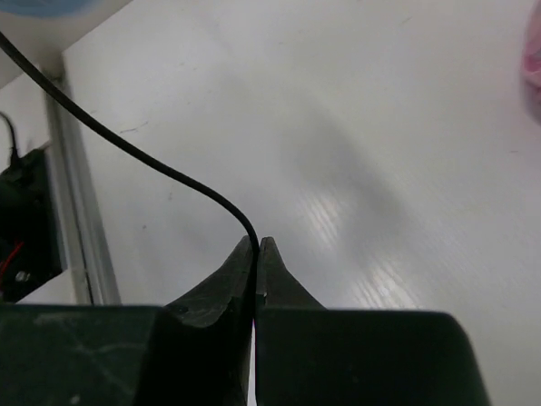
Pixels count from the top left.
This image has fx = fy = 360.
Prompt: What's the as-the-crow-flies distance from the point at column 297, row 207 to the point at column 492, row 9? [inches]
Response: 10.3

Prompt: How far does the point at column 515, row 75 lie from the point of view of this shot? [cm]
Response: 29.3

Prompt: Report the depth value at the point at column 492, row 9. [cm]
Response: 32.7

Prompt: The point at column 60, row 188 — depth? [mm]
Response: 427

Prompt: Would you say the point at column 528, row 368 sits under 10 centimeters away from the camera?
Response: no

